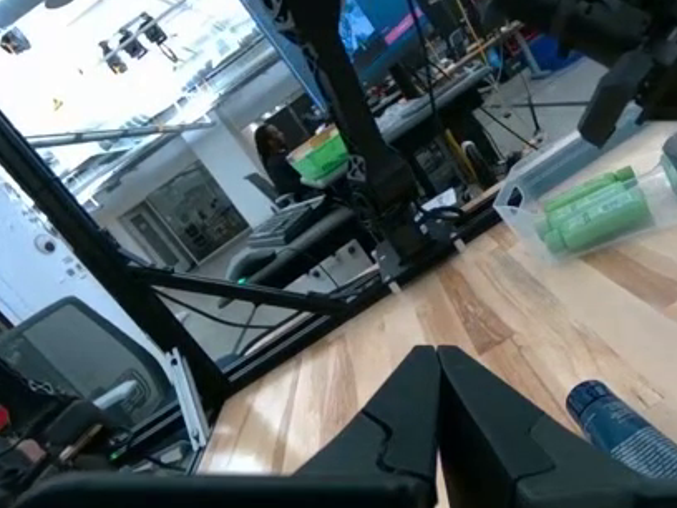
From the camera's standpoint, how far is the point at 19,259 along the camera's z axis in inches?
146.23

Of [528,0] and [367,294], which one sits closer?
[528,0]

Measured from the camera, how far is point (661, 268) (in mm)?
414

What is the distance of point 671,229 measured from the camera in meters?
0.449

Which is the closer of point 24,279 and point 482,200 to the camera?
point 482,200

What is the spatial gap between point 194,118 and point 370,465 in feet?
15.515

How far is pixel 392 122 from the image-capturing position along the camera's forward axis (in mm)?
1141

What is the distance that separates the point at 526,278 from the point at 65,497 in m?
0.550

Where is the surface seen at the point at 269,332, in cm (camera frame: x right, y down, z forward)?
(-10.7, 12.5, 86.2)

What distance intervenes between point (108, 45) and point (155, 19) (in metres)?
0.396

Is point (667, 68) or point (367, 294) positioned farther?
point (367, 294)

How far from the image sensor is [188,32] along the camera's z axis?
433.8cm

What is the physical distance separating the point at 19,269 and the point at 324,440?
12.461 feet

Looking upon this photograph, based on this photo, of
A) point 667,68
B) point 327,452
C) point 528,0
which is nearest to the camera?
point 327,452

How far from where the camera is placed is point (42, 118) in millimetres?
4134

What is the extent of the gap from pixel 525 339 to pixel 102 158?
4.525m

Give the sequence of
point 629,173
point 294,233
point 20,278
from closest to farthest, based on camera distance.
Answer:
point 629,173, point 294,233, point 20,278

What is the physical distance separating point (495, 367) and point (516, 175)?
10.62 inches

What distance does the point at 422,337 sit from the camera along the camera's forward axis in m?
0.571

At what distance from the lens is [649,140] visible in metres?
0.627

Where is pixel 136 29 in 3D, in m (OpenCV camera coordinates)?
(-1.497, -1.680, 4.215)

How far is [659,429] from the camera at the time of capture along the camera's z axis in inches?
11.36

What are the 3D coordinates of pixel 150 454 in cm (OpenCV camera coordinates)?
(-28.0, 30.0, 81.8)
